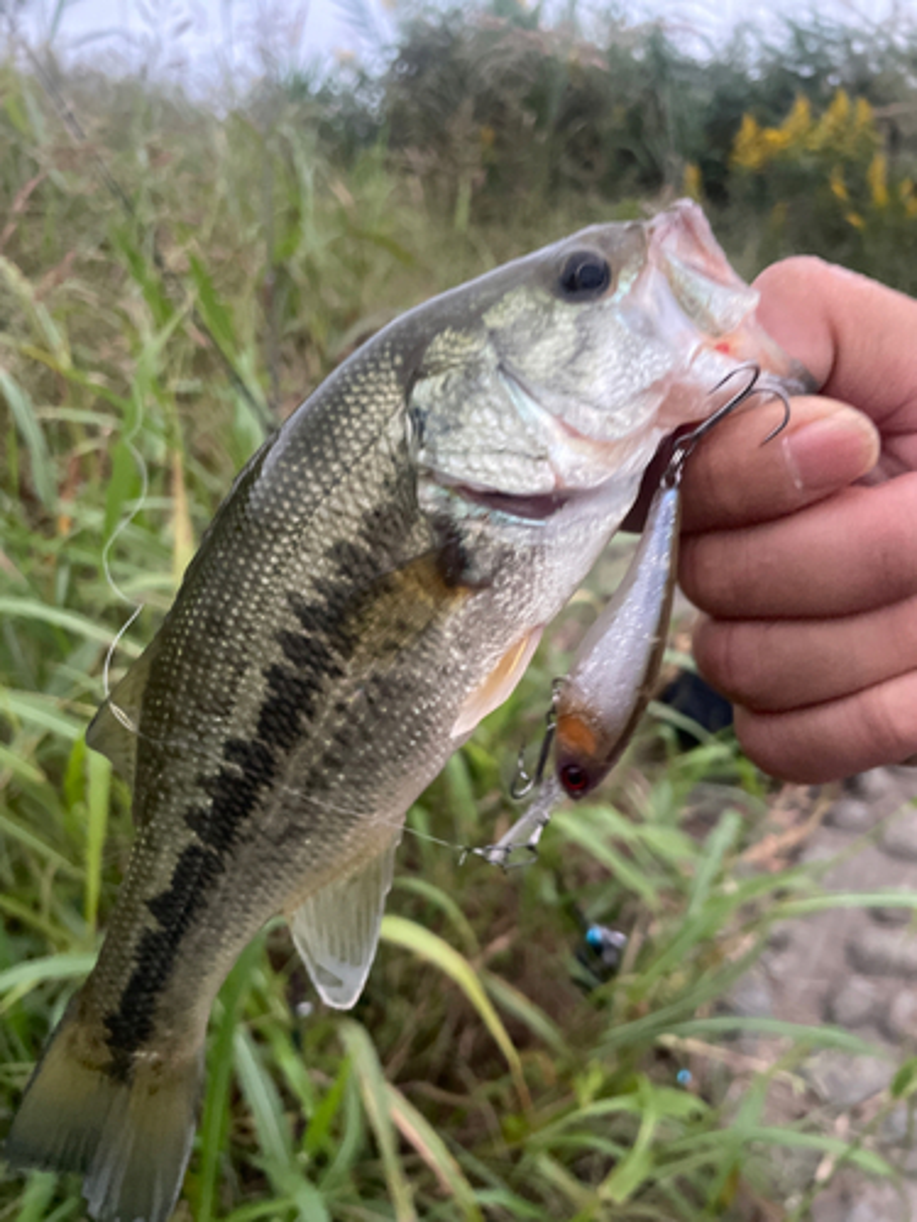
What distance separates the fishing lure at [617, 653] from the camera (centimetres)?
Maybe 15.3 cm.
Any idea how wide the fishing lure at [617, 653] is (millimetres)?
About 13 mm.
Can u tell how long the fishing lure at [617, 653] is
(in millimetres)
Around 90 mm long.
